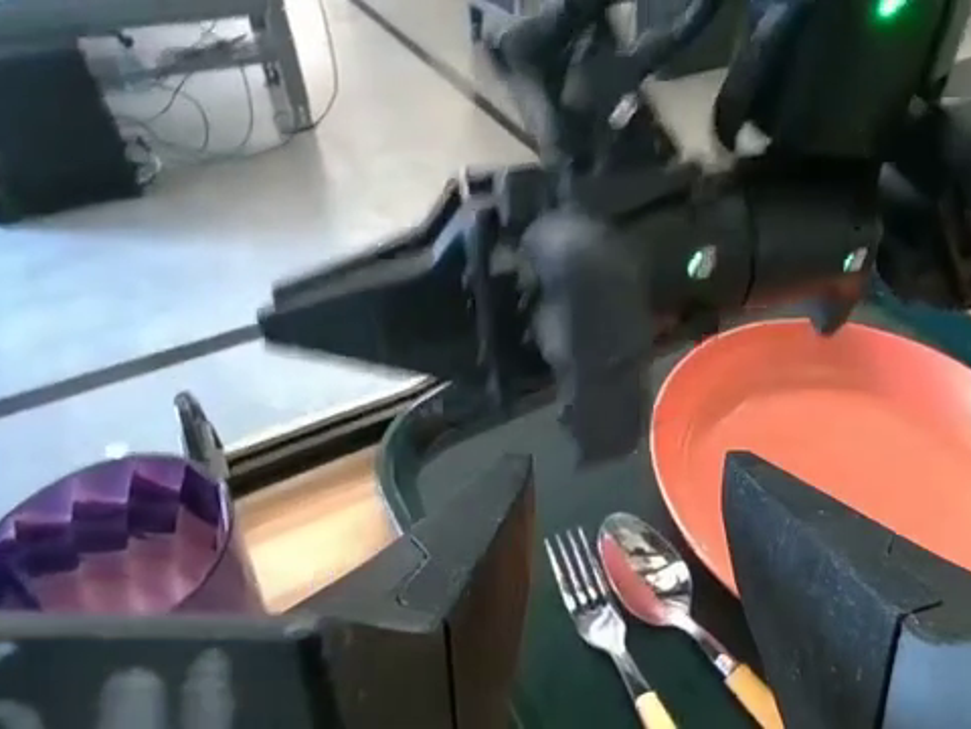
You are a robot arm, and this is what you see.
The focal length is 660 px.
Because of the plate seen at (852, 406), which side of the frame is the risky lane, left or right? Return JSON.

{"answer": "right"}

Is it true that the cup is anywhere but the right half of the image? Return JSON.

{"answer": "yes"}

